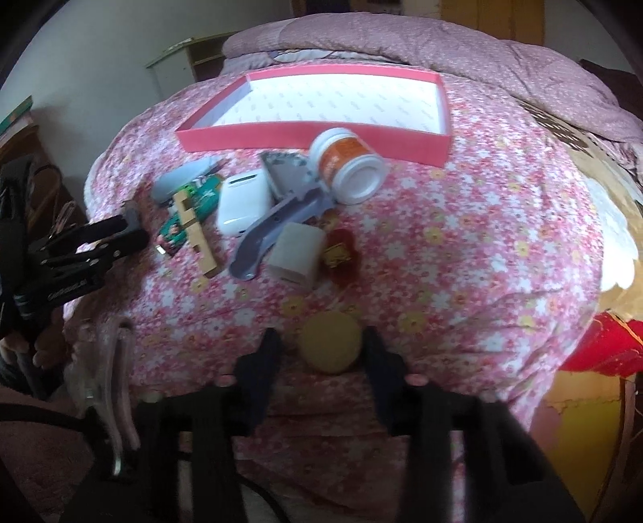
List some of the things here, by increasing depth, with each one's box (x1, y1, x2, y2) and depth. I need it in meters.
1. white power adapter: [266, 222, 326, 290], 0.127 m
2. pink quilt: [67, 74, 602, 520], 0.128 m
3. red packaged candy: [322, 229, 361, 288], 0.133 m
4. light blue plastic object: [229, 181, 335, 281], 0.140 m
5. white pill bottle: [309, 128, 389, 205], 0.142 m
6. wooden clothespin: [173, 189, 218, 278], 0.149 m
7. white power adapter: [217, 169, 273, 236], 0.159 m
8. light blue plastic object: [151, 156, 221, 206], 0.196 m
9. pink cardboard box: [176, 64, 452, 167], 0.216 m

